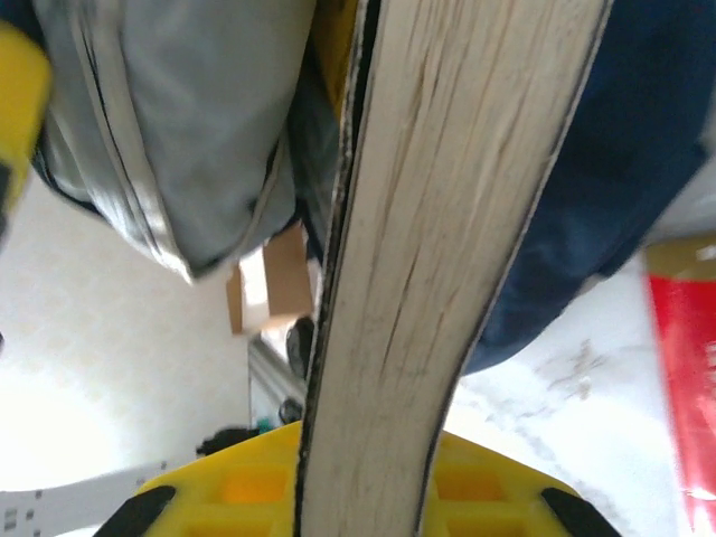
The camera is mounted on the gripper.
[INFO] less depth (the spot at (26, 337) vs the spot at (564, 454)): the spot at (564, 454)
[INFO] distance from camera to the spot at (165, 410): 775 mm
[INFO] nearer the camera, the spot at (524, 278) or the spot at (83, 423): the spot at (524, 278)
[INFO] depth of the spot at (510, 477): 67 mm
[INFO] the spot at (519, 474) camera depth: 67 mm
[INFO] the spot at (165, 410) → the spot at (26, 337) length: 247 mm
